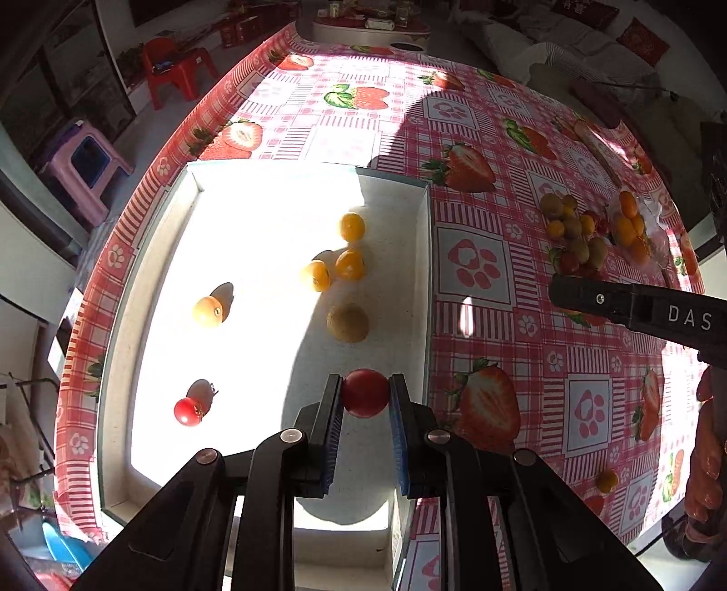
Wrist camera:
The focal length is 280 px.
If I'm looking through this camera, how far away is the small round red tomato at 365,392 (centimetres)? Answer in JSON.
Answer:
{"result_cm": 11.2}
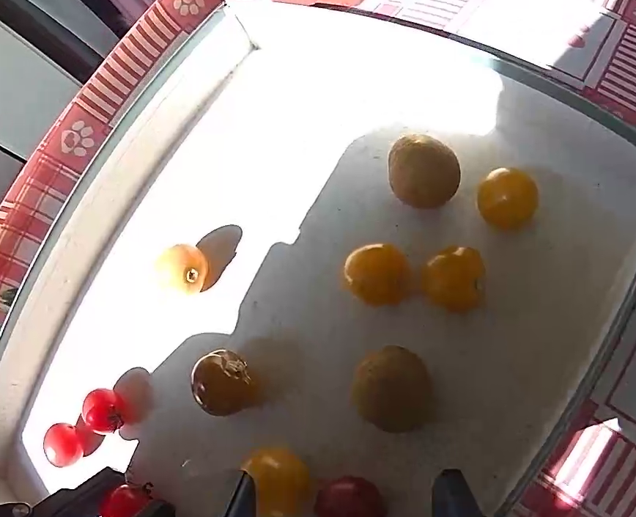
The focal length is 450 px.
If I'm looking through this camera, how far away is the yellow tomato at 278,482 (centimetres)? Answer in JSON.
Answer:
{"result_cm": 12.9}
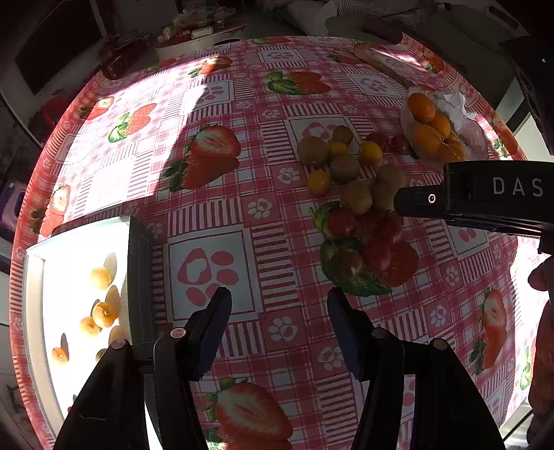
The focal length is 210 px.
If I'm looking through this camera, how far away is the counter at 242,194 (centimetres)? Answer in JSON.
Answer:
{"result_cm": 17.4}
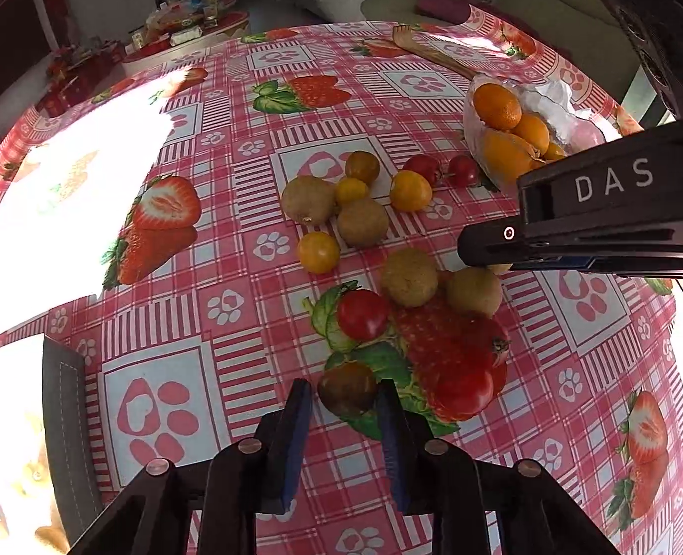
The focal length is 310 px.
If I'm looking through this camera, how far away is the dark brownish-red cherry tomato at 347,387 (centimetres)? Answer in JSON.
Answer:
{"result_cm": 11.4}
